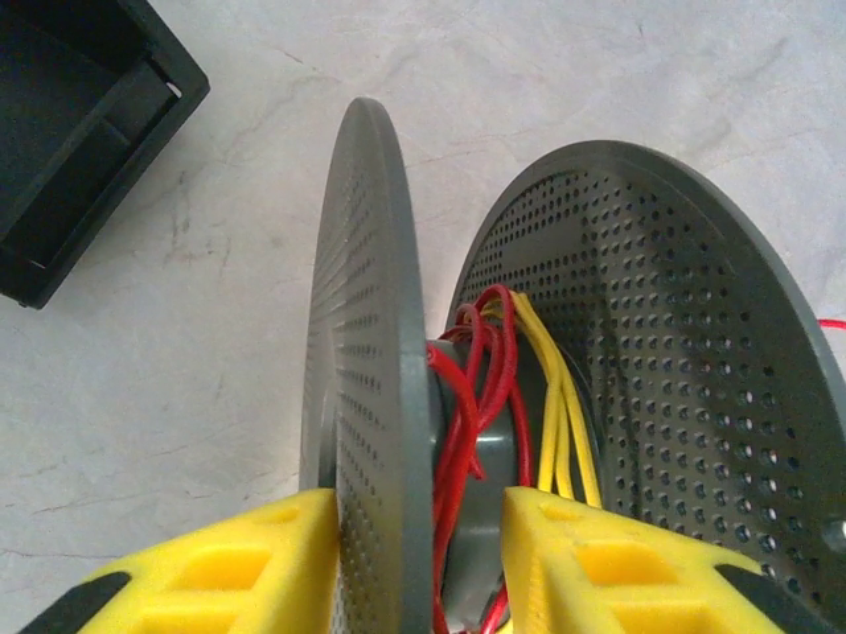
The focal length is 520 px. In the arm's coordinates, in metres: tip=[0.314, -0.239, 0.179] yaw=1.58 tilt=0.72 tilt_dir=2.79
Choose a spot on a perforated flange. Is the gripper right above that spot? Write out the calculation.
Perforated flange: at (365, 406)
Spot straight below the gripper: (318, 463)
Gap right in the picture ≈ -0.011 m (as if seen from straight overhead; perspective puts the point's pixel right of the landing spot)
Gap up in the picture ≈ 0.019 m
Picture right, in the arm's axes = (cos(yaw), sin(yaw)) = (cos(1.58), sin(1.58)) = (-0.009, 1.000)
Picture up, in the arm's axes = (-sin(yaw), cos(yaw)) = (-1.000, -0.009)
Move = gap right × picture right + gap up × picture up = -0.011 × (-0.009, 1.000) + 0.019 × (-1.000, -0.009) = (-0.019, -0.011) m
Target = tip + move = (0.314, -0.239) + (-0.019, -0.011) = (0.295, -0.250) m
Distance to move = √((-0.019)² + (-0.011)²) = 0.022 m
Lined up (within 0.02 m)? 0.022 ≥ 0.02, so no
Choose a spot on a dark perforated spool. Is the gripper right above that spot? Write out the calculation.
Dark perforated spool: at (648, 274)
Spot straight below the gripper: (318, 463)
Gap right in the picture ≈ 0.067 m
Gap up in the picture ≈ 0.054 m
Picture right, in the arm's axes = (cos(yaw), sin(yaw)) = (cos(1.58), sin(1.58)) = (-0.009, 1.000)
Picture up, in the arm's axes = (-sin(yaw), cos(yaw)) = (-1.000, -0.009)
Move = gap right × picture right + gap up × picture up = 0.067 × (-0.009, 1.000) + 0.054 × (-1.000, -0.009) = (-0.055, 0.067) m
Target = tip + move = (0.314, -0.239) + (-0.055, 0.067) = (0.259, -0.172) m
Distance to move = √((-0.055)² + 0.067²) = 0.087 m
Lined up (within 0.02 m)? 0.087 ≥ 0.02, so no
